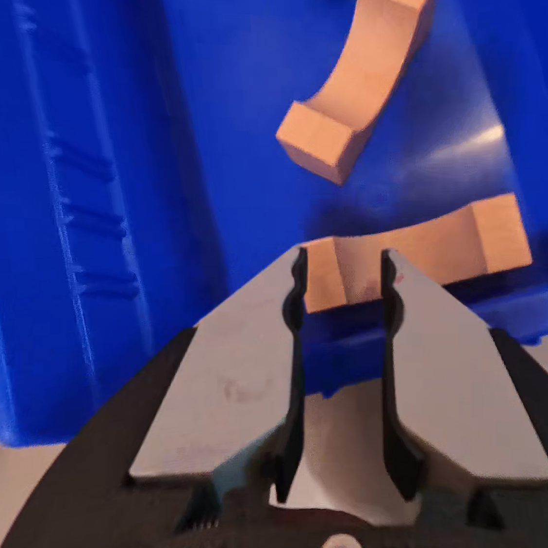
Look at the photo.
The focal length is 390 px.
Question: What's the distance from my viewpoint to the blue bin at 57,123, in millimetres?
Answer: 153

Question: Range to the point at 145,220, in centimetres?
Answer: 17.8

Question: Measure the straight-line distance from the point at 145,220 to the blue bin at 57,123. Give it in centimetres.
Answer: 4.4

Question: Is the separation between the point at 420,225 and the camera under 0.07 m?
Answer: No.

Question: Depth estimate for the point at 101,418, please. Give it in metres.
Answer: 0.078

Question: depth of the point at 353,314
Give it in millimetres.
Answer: 183

